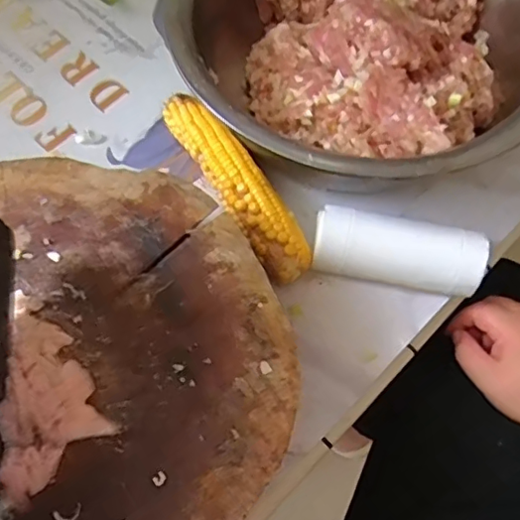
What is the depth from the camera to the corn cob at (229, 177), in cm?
45.8
